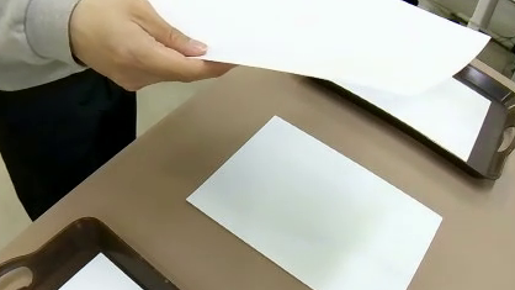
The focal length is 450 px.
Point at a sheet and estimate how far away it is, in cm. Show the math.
Location: (340, 228)
Endpoints: (228, 160), (412, 275)
Size in pixels = √((412 − 228)² + (275 − 160)²) = 217 px
True size ≈ 29.5 cm
Depth = focal length × true size ÷ size in pixels = 450 × 29.5 ÷ 217 = 61.2 cm
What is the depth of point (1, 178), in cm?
167.8
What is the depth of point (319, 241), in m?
0.55
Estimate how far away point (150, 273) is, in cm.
49.8
